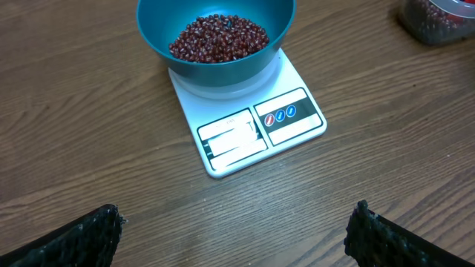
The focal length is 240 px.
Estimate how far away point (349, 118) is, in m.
0.305
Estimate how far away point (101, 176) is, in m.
0.286
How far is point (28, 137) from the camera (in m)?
0.312
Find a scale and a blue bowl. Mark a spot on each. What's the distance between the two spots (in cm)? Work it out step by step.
Scale: pixel (254, 117), depth ≈ 28.8 cm
Blue bowl: pixel (164, 15), depth ≈ 28.8 cm
Offset across the image ≈ 16.5 cm
Depth offset = 28.8 - 28.8 = 0.0 cm
Distance = sqrt(offset across the image^2 + depth offset^2) = sqrt(16.5^2 + 0.0^2) = 16.5 cm
